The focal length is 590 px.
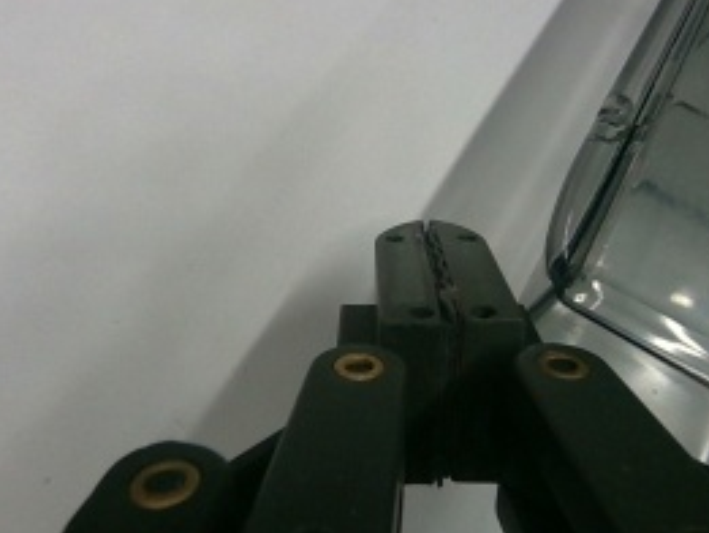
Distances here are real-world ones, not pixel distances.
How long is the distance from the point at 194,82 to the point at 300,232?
0.048 metres

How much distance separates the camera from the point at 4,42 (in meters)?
0.144

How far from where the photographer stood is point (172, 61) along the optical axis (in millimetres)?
145

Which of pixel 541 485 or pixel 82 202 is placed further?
pixel 82 202

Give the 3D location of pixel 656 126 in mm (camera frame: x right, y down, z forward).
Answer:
(73, -34, 140)

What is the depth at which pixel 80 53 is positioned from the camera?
144 millimetres

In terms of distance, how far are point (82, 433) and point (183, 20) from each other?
0.335 feet

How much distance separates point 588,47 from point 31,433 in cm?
15.8

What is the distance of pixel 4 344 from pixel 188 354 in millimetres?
35

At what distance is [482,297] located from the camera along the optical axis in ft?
0.262

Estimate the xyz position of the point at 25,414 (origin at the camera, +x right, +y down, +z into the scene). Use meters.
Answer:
(-0.061, 0.027, 0.111)

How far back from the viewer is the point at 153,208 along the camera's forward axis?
0.129 meters

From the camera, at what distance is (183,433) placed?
4.39 inches

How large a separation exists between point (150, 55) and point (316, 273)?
0.232 feet

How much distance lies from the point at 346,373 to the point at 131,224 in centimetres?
7.6

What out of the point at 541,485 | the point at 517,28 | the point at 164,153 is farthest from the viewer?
the point at 517,28

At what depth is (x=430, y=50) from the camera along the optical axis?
0.151 metres

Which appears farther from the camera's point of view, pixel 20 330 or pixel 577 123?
pixel 577 123

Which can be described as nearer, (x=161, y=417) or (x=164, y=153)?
(x=161, y=417)

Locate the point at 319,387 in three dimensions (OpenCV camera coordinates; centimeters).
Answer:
(-0.4, 1.4, 6.9)

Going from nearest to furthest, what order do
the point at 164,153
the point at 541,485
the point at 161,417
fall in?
1. the point at 541,485
2. the point at 161,417
3. the point at 164,153

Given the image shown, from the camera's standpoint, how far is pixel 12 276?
0.121 m

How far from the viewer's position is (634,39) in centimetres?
15.8
